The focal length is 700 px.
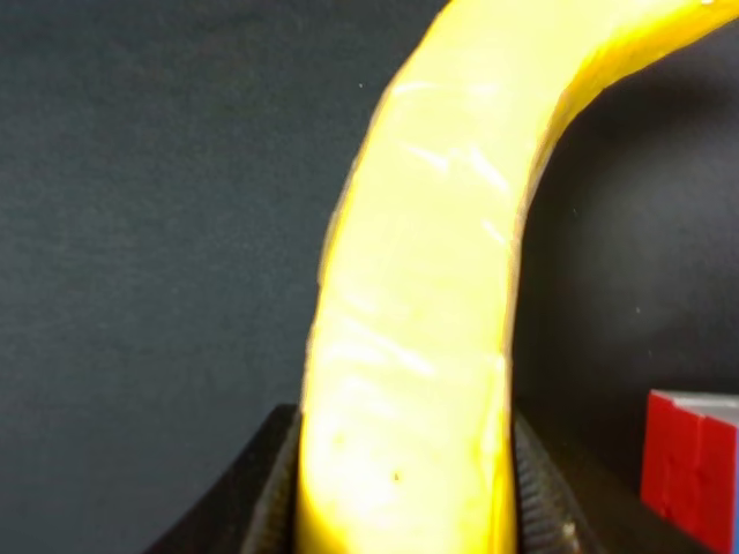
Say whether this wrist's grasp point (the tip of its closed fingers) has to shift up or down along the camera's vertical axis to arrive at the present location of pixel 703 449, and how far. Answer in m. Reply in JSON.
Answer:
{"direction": "down", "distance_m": 0.020}

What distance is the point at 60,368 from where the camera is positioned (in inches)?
8.97

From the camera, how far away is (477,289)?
9.5 centimetres

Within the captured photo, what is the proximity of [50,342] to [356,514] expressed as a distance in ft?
0.57

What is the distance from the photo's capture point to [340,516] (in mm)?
88

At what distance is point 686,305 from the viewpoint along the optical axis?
248mm

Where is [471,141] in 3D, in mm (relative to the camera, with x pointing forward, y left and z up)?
(100, -14, 20)

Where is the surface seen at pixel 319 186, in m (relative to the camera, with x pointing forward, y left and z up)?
(0.236, 0.019, 0.032)

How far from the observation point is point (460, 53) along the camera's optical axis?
105mm

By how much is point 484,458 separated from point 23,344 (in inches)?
7.35

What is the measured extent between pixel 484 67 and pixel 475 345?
1.64 inches

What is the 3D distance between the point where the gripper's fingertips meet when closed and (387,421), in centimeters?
3.6

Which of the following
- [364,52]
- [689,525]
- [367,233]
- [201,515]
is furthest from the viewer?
[364,52]

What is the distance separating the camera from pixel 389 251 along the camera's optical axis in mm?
97

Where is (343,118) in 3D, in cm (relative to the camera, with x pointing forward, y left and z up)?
(23.6, 1.1, 5.5)

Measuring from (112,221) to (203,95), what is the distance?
51 mm

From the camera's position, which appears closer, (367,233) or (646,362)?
(367,233)

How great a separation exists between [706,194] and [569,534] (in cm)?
20.4

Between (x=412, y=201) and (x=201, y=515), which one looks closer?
(x=201, y=515)

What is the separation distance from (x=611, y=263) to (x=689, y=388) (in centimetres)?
5.2

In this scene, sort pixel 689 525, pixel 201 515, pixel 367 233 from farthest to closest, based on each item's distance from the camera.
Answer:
pixel 689 525
pixel 367 233
pixel 201 515

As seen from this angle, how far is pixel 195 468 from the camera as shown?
0.23 meters

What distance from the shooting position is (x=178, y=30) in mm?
231

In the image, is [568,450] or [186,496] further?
[186,496]

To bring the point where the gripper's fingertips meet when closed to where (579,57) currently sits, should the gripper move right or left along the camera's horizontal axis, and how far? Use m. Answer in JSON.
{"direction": "right", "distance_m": 0.026}

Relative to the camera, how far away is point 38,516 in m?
0.23

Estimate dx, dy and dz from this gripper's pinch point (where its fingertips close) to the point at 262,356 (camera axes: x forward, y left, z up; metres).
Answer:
(0.110, 0.041, 0.005)
